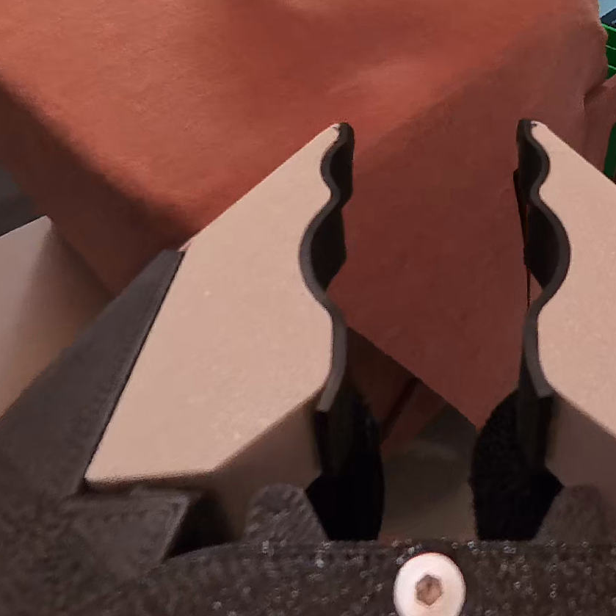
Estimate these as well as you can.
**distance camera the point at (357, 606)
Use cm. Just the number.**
5.5

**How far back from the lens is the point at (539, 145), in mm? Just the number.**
109

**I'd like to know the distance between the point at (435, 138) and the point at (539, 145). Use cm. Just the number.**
13.3

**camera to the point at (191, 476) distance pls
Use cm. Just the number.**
7.2

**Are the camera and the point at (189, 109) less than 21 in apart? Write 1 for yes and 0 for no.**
1

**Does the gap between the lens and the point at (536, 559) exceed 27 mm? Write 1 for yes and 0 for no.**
1

